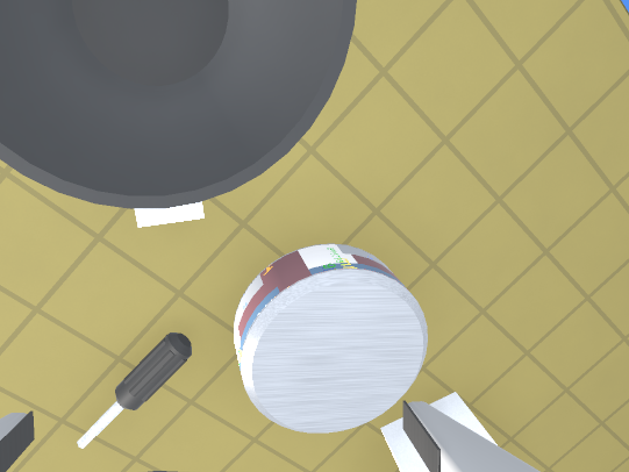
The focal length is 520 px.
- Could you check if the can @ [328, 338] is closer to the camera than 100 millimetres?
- no
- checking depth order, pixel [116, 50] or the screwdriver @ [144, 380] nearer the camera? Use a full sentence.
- Depth-wise, of pixel [116, 50] and the screwdriver @ [144, 380], the nearer is pixel [116, 50].
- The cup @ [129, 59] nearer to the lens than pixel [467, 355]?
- yes
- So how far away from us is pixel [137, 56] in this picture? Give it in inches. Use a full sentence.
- The distance from the camera to pixel [137, 56] is 7.4 inches.
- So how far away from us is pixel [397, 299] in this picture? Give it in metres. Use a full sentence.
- Pixel [397, 299] sits 0.221 metres from the camera.
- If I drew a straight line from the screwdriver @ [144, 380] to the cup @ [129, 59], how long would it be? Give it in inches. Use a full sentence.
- As the crow flies, the screwdriver @ [144, 380] to the cup @ [129, 59] is 5.4 inches.
